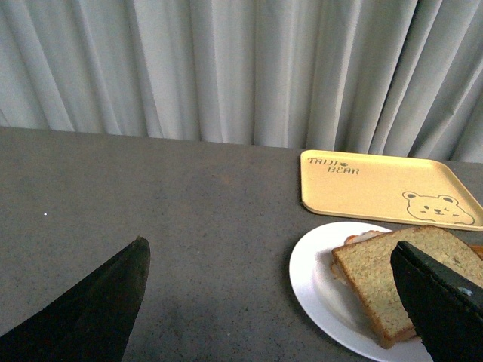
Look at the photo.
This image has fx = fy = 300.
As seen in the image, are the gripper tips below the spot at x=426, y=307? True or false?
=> False.
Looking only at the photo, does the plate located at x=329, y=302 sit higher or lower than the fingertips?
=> Lower.
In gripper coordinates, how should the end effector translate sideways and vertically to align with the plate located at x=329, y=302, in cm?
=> Right by 9.5 centimetres, down by 22.7 centimetres.
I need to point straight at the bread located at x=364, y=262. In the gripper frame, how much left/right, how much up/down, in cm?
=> Right by 13.6 centimetres, down by 18.4 centimetres.
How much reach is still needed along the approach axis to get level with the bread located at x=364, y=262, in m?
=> 0.182 metres.
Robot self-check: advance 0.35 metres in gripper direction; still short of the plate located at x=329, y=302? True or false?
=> False.
